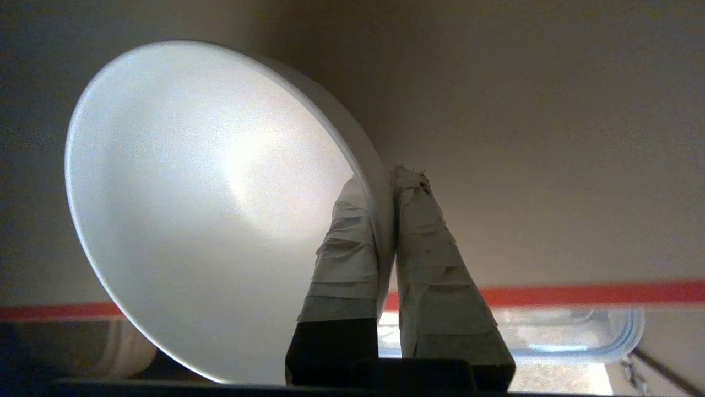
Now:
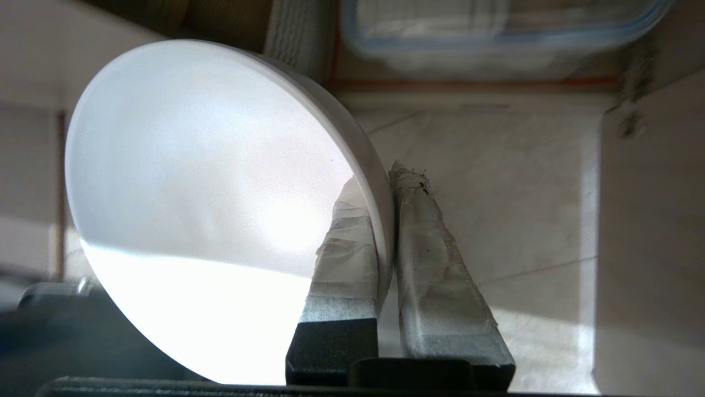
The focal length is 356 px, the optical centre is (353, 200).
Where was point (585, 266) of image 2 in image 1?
out of view
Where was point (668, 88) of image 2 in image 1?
[667, 379]
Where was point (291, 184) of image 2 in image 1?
moved
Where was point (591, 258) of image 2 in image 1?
out of view
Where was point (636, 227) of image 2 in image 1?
out of view
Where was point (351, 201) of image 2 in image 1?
moved
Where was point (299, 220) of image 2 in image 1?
moved
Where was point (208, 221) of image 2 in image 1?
moved
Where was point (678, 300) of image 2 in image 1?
out of view
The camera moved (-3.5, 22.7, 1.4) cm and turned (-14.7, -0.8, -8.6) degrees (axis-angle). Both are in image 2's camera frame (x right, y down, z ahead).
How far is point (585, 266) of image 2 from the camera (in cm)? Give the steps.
In image 1: out of view, so can't triangulate
Depth by eye ≈ 58.4 cm
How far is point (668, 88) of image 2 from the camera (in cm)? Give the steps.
In image 1: (667, 379)
Lens distortion: small
Corrected for the turn = (667, 379) rotated by (14.7, 0.8, 8.6) degrees = (622, 317)
Parallax in y = 317 - 88 = 229 px
Pixels from centre = 317 - 200 = 117 px
Depth = (focal length × move down - pixels from centre × move ahead) / parallax = (356 × 22.7 - 117 × 1.4) / 229 = (8081.2 - 163.8) / 229 = 7917.4 / 229 = 34.6 cm
